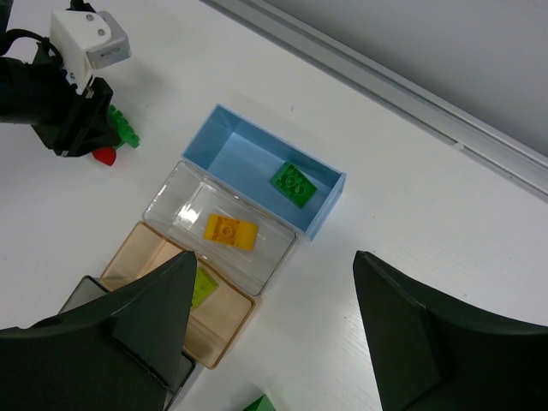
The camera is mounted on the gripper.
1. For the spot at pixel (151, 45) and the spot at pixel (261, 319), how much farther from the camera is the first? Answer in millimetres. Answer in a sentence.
The depth gap between the spot at pixel (261, 319) and the farther spot at pixel (151, 45) is 100 millimeters.
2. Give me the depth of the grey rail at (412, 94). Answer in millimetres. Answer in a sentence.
From the viewpoint of this photo, the grey rail at (412, 94) is 445 millimeters away.
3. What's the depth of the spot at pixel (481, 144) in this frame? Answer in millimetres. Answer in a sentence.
The distance between the lens and the spot at pixel (481, 144) is 417 millimeters.
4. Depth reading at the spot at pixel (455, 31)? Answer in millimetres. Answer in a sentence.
In camera coordinates, the spot at pixel (455, 31) has a depth of 355 millimeters.
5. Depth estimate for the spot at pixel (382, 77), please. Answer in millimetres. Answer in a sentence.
The camera sees the spot at pixel (382, 77) at a depth of 457 millimeters.
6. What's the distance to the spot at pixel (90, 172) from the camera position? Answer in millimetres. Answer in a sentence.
The spot at pixel (90, 172) has a depth from the camera of 466 millimeters.
